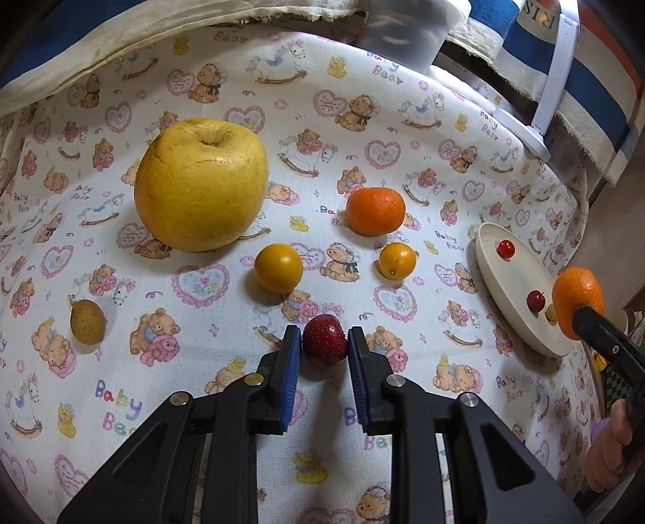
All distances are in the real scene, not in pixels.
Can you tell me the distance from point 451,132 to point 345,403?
0.825 ft

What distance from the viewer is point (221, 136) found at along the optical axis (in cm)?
12.4

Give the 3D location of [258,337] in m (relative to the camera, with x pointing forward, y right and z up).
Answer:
(0.127, -0.034, -0.037)

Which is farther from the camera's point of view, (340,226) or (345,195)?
(345,195)

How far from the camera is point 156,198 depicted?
105 millimetres

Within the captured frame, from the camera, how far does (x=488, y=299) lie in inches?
8.14

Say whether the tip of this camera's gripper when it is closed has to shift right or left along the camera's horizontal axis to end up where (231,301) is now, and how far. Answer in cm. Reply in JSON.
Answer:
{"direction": "left", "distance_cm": 5.1}

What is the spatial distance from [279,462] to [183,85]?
10.55 inches

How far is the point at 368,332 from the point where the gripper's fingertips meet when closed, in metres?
0.04

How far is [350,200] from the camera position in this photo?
7.55 inches

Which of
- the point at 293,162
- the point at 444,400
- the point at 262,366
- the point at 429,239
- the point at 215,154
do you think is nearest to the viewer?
the point at 444,400

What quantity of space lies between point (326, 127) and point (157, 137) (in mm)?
142

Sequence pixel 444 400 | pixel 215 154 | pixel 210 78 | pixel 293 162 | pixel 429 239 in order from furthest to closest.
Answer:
pixel 429 239, pixel 293 162, pixel 210 78, pixel 215 154, pixel 444 400

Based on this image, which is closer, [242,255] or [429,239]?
[242,255]

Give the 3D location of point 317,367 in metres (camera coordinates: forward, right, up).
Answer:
(0.125, -0.002, -0.053)

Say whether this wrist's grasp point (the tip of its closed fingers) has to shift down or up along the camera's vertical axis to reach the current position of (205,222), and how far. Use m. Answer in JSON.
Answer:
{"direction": "up", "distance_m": 0.059}

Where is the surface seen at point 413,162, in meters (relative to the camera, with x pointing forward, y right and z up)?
(0.225, 0.095, 0.109)

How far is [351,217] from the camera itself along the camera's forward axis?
0.19m

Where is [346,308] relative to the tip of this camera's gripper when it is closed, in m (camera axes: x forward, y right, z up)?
(0.025, 0.017, 0.010)

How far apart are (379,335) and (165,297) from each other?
132mm

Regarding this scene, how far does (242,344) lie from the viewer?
0.399 feet

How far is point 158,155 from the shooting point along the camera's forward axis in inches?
3.89

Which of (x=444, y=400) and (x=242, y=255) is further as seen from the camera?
(x=242, y=255)

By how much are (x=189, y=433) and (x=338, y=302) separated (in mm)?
117

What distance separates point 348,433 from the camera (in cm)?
10.5

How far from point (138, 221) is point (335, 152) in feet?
0.60

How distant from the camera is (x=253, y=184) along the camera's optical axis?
12.9 cm
